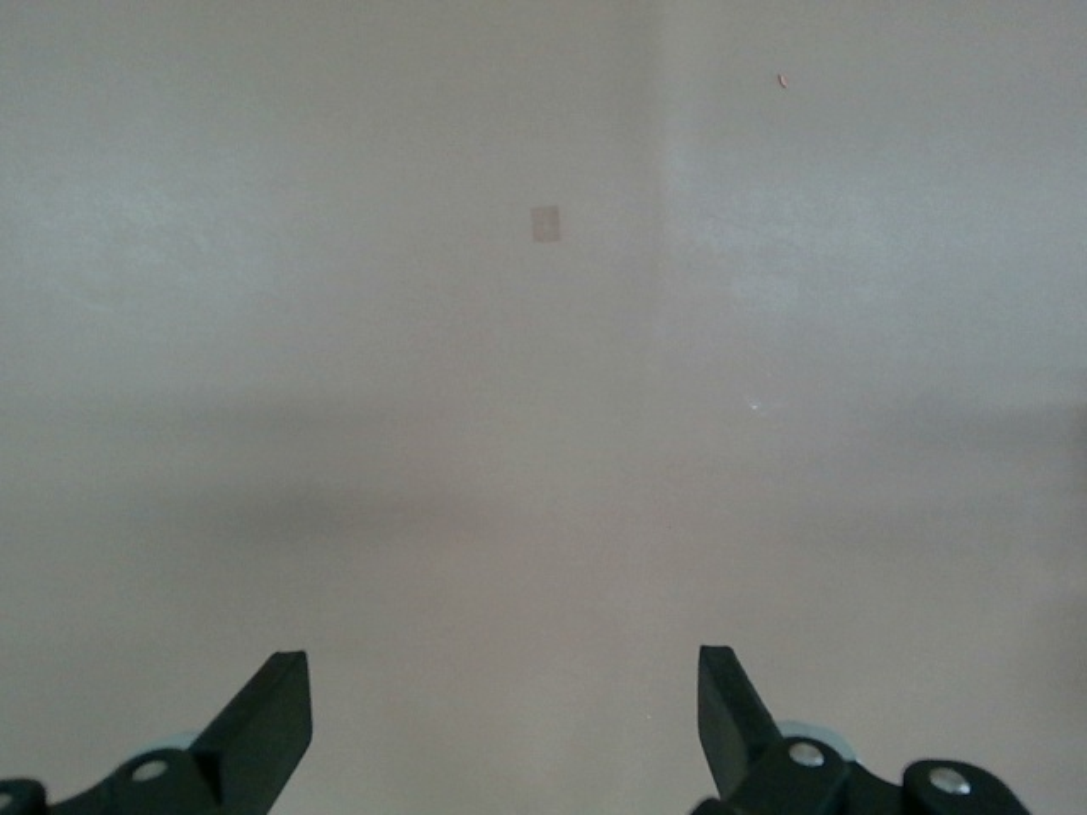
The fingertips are 42.7 cm off the floor.
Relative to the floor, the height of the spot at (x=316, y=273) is 0.0 cm.
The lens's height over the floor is 58.0 cm.
